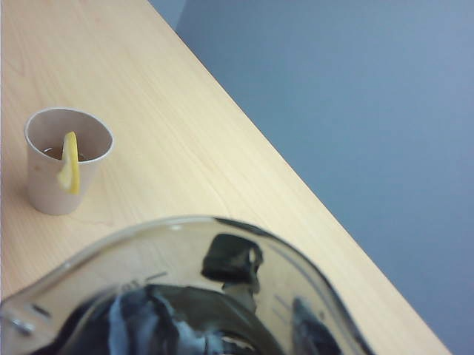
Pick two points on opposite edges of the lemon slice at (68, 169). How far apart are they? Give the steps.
Actual size: about 5.0 cm
Opposite edges: (68, 132), (68, 191)
Size in the image = 191 - 132 = 59 px
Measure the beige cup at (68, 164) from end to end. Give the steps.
Actual size: about 10.8 cm
Opposite edges: (68, 108), (68, 212)
Size in the image = 212 - 108 = 104 px
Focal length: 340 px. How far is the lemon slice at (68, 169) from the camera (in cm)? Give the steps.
Distance = focal length * actual size / size in the image = 340 * 5.0 / 59 = 28.8 cm
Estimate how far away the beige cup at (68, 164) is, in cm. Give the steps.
Distance = focal length * actual size / size in the image = 340 * 10.8 / 104 = 35.3 cm
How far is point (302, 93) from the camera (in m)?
1.703
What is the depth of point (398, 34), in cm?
134.5
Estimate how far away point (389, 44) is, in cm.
137.7
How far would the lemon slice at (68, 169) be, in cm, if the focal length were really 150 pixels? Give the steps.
Distance = focal length * actual size / size in the image = 150 * 5.0 / 59 = 12.7 cm
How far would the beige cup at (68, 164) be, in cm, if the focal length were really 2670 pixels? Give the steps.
Distance = focal length * actual size / size in the image = 2670 * 10.8 / 104 = 277.3 cm
